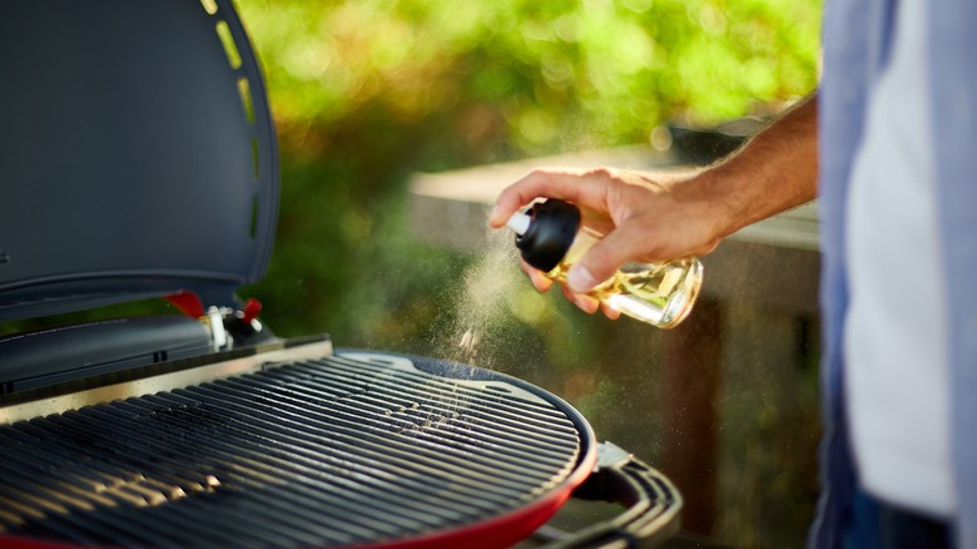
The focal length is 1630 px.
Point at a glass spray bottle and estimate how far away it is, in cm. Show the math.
Position in the image: (623, 288)
Edges: (510, 218), (690, 306)
Apparent size = sqrt((690 - 510)**2 + (306 - 218)**2) = 200 px
Actual size ~ 14.6 cm
Distance from the camera = focal length * actual size / apparent size = 1630 * 14.6 / 200 = 119.0 cm
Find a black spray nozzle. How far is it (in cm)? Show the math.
Position in the image: (549, 233)
Edges: (531, 265), (565, 202)
Apparent size = sqrt((565 - 531)**2 + (265 - 202)**2) = 72 px
Actual size ~ 4.8 cm
Distance from the camera = focal length * actual size / apparent size = 1630 * 4.8 / 72 = 108.7 cm
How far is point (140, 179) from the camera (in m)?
1.256
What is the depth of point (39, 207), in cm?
119.9
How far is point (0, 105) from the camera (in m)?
1.171
